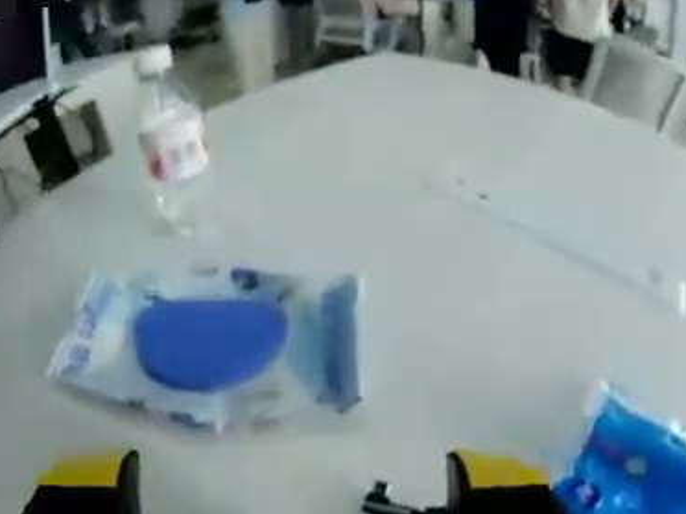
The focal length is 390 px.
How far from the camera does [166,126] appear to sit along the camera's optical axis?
27.6 cm

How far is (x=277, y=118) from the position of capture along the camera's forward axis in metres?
0.575

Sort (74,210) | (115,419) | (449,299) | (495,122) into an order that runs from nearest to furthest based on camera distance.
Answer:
(115,419), (449,299), (74,210), (495,122)

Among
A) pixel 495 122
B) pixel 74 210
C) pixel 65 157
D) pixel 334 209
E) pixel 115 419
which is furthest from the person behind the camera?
pixel 65 157

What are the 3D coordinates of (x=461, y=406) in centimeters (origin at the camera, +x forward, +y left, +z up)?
(20.8, -7.1, -8.4)

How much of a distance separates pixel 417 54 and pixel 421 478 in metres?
3.543

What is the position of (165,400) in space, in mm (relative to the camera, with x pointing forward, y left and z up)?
(202, 103, -84)

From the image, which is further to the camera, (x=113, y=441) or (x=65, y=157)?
(x=65, y=157)

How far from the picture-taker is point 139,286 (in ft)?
0.911

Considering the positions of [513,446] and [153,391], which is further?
[153,391]

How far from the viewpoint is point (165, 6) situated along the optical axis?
378.9cm

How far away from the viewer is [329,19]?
8.342 feet

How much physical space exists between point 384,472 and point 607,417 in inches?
4.73

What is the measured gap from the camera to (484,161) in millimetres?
443

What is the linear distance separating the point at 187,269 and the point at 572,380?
0.995ft

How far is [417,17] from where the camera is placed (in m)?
2.949

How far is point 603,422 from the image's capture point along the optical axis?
152 millimetres

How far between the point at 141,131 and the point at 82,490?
286 millimetres

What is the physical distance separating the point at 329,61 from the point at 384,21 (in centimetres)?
54.7

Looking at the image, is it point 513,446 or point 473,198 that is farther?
point 473,198

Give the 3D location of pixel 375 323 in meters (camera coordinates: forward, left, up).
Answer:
(0.260, -0.022, -0.044)

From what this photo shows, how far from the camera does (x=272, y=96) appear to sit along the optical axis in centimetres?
67.2

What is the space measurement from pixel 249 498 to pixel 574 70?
2.602m
